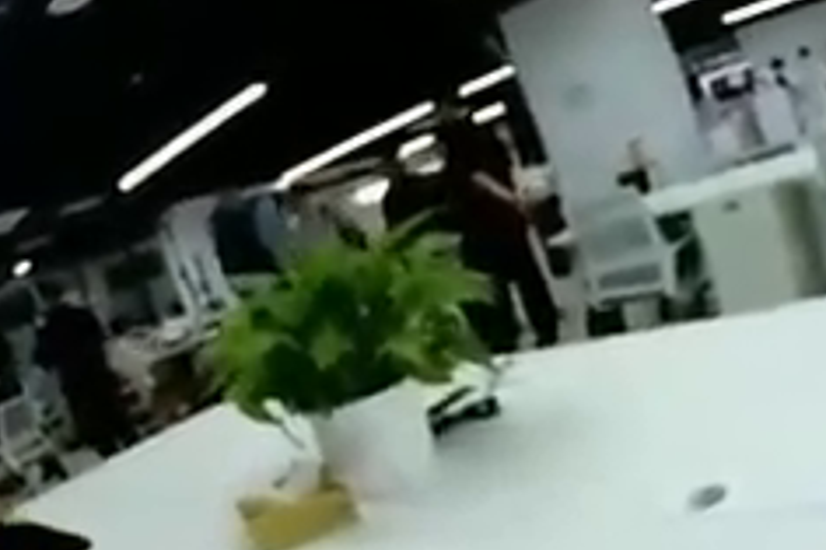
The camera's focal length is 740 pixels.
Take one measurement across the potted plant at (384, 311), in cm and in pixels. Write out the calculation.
True size ≈ 28.2 cm
Endpoints: (308, 419), (438, 236)
Apparent size = sqrt((438 - 308)^2 + (419 - 236)^2) = 224 px
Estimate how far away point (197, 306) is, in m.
5.57
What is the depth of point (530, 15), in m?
5.62
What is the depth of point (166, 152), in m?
5.41
